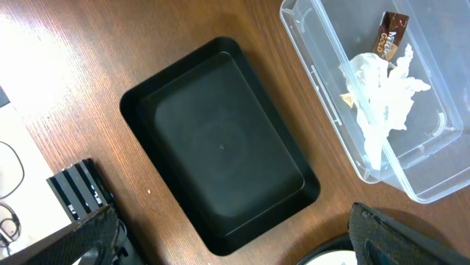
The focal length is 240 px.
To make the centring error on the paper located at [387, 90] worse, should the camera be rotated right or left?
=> left
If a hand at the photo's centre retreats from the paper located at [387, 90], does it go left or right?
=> left
